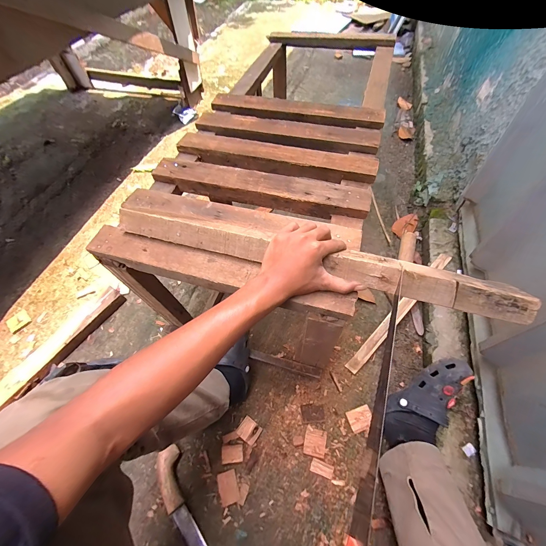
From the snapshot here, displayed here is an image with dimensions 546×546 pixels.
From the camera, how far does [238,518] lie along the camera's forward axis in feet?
1.92

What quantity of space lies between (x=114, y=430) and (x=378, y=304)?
766 millimetres

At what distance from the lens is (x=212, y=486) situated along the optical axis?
0.62m

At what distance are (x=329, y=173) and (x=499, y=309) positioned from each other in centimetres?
37.9

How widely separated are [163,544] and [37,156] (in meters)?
1.75

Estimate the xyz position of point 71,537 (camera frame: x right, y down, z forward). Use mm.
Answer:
(-194, 255, 252)

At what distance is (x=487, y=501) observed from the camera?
1.676 feet

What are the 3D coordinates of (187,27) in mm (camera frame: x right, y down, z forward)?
(-436, -1250, 1336)

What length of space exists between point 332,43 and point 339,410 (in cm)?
129.0

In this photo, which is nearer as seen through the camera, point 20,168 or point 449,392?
point 449,392

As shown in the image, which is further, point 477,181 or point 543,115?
point 477,181

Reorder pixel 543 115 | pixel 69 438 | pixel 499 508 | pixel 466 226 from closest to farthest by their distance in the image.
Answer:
1. pixel 69 438
2. pixel 499 508
3. pixel 543 115
4. pixel 466 226

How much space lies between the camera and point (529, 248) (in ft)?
1.72

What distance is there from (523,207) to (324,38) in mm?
948

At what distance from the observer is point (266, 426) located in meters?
0.68

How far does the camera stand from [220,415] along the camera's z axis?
554 millimetres

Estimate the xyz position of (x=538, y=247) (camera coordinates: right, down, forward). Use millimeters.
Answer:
(512, -50, 506)

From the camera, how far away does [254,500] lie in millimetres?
601

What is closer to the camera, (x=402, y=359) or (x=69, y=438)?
(x=69, y=438)

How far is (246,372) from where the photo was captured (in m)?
0.66

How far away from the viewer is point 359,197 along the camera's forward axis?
497 mm

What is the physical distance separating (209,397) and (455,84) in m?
1.59

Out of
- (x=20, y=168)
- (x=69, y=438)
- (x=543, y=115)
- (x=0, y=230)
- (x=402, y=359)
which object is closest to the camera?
(x=69, y=438)
